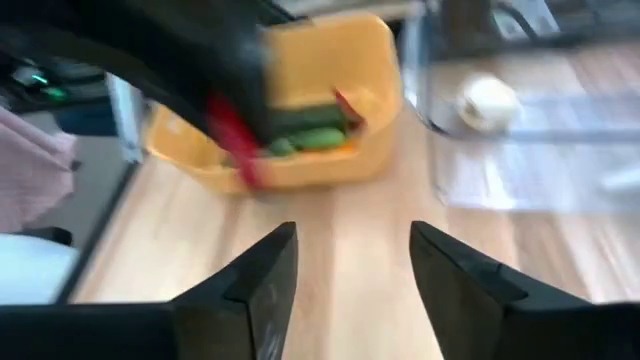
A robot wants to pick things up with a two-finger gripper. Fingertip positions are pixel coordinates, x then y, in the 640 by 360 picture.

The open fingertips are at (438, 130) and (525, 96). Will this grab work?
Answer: Yes

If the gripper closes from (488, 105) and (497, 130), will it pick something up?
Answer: No

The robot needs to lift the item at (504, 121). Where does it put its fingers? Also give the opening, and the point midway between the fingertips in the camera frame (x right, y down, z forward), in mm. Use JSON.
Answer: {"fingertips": [[441, 127], [525, 101]], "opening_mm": 77, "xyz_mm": [141, -60, 287]}

